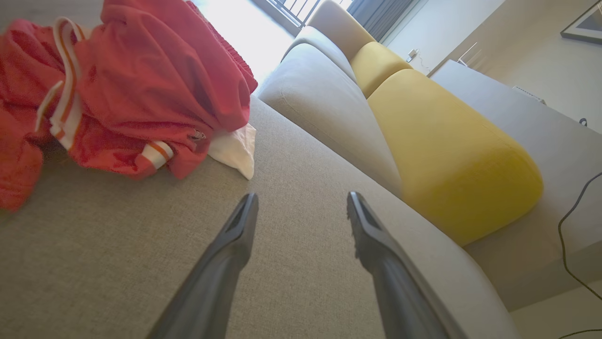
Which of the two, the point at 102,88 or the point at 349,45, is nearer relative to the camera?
the point at 102,88

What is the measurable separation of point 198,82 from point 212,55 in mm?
26

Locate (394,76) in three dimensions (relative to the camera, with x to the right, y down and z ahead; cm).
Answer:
(62.8, -69.8, 153.7)

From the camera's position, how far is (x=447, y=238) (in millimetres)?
625

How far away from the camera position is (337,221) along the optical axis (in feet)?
1.066

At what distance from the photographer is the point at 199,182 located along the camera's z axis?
0.751 ft

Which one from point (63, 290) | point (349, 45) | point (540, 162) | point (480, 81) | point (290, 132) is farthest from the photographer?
point (349, 45)

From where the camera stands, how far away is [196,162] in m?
0.204

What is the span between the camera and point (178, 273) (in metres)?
0.172

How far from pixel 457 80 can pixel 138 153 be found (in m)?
1.848

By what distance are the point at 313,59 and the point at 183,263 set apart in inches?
48.02

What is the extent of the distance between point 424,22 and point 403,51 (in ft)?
1.234

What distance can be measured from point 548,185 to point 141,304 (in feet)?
3.740

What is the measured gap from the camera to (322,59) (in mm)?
1334

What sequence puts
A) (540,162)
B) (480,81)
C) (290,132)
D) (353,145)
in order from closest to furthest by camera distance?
(290,132) → (353,145) → (540,162) → (480,81)

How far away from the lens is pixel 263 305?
0.645 feet

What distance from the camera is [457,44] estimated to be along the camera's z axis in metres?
1.658

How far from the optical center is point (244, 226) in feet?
0.279

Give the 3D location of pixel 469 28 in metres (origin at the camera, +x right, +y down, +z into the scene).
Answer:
(1.245, -1.114, 1.635)

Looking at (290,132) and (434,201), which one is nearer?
(290,132)

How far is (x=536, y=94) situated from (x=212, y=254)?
1875mm

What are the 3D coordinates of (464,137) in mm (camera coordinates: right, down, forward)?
(571, -147, 792)

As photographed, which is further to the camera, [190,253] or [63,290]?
[190,253]
